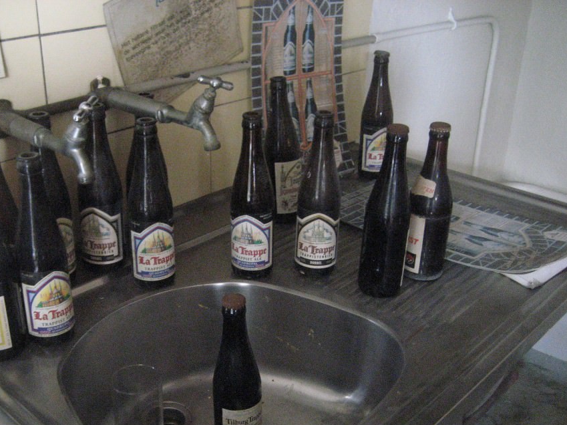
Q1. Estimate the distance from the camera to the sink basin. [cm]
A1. 129 cm

